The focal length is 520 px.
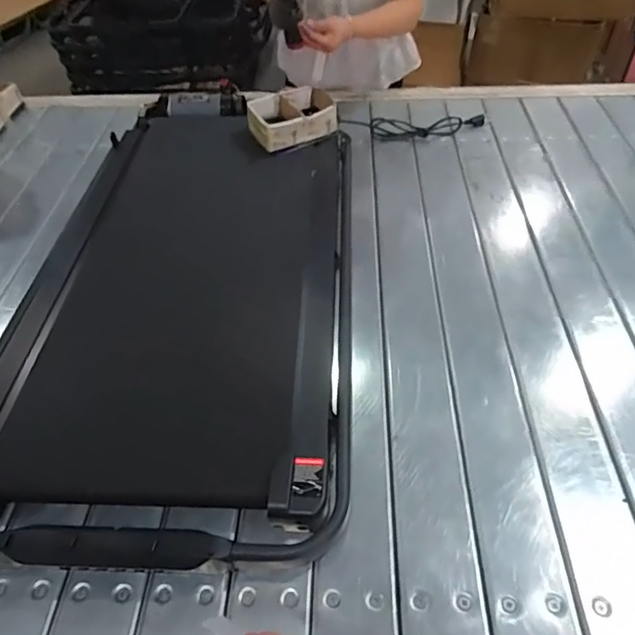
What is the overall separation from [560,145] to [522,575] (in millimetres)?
1046

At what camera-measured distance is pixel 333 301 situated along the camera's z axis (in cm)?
86.1

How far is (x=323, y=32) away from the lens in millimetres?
1208

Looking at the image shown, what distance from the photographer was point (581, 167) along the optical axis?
3.967 feet

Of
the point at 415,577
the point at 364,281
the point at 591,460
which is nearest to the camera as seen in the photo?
the point at 415,577

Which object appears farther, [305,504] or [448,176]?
[448,176]

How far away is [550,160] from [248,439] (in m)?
0.979

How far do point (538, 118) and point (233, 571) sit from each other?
1.328m

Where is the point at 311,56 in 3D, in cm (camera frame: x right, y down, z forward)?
(-1.5, -73.7, 152.0)

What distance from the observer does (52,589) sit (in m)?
0.620

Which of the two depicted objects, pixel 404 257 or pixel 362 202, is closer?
pixel 404 257

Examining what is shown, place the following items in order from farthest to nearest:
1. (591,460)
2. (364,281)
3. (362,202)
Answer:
(362,202) → (364,281) → (591,460)

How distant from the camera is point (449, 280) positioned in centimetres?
99.8

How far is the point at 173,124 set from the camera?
1.255 metres

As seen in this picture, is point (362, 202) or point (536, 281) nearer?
point (536, 281)

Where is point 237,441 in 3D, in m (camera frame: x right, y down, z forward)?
(-0.113, 0.177, 0.733)

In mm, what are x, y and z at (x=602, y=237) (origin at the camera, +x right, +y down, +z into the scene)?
(576, -160, 1060)

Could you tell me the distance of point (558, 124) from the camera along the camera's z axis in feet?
4.496

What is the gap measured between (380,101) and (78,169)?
829 mm

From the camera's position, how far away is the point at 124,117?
1531 millimetres

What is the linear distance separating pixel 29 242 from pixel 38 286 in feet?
0.921

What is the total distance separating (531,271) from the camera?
1004 mm

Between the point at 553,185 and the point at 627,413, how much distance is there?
598mm
